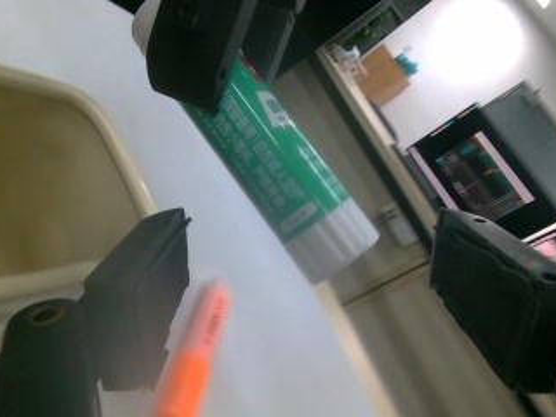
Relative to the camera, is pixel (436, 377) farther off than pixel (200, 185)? yes
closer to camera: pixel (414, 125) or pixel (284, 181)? Comparing pixel (414, 125) with pixel (284, 181), the nearer to the camera is pixel (284, 181).
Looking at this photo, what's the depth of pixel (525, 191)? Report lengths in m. Pixel (525, 191) lies at roughly 1.6 meters from the camera.
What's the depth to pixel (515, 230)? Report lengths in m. The range from the camera to pixel (515, 230) is 1.6 meters.
